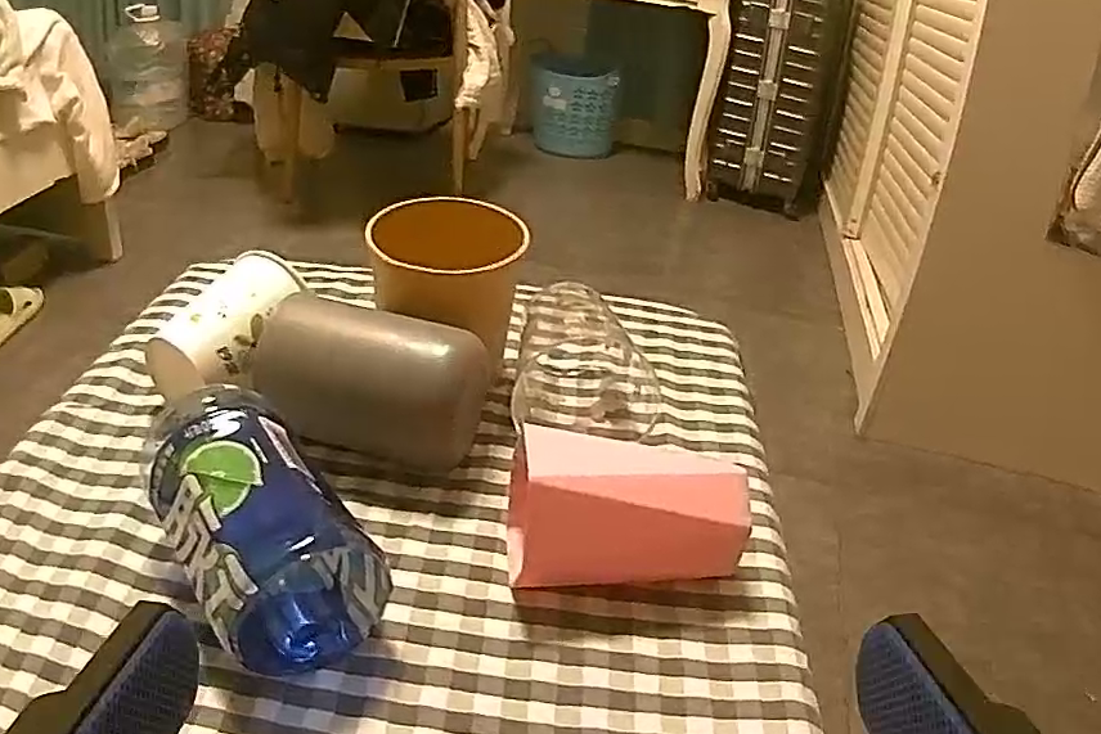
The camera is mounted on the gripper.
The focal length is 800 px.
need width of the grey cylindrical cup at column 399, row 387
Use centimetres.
6.7 cm
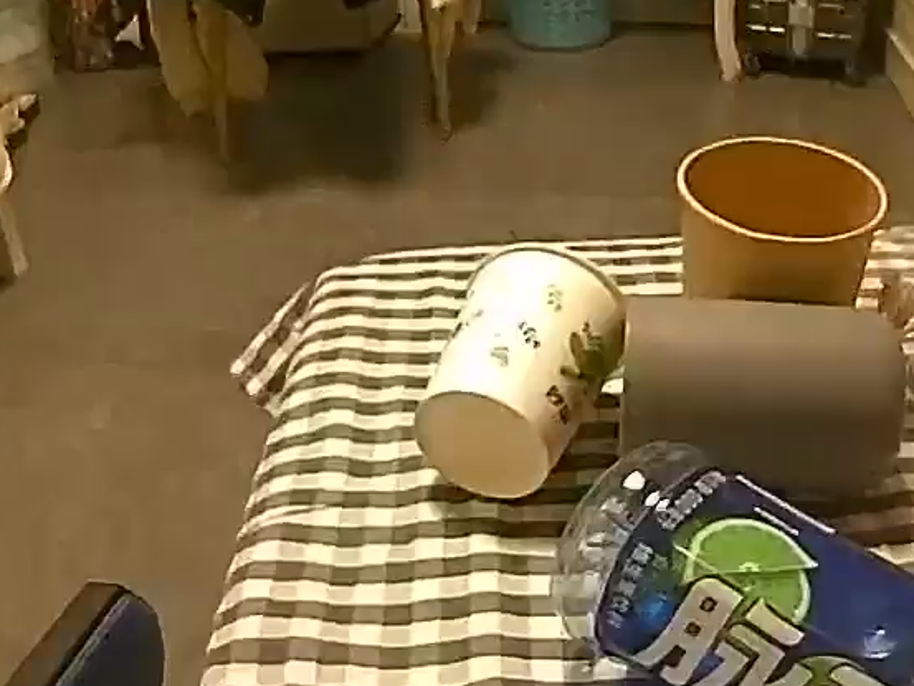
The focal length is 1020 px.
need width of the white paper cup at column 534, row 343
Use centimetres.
5.7 cm
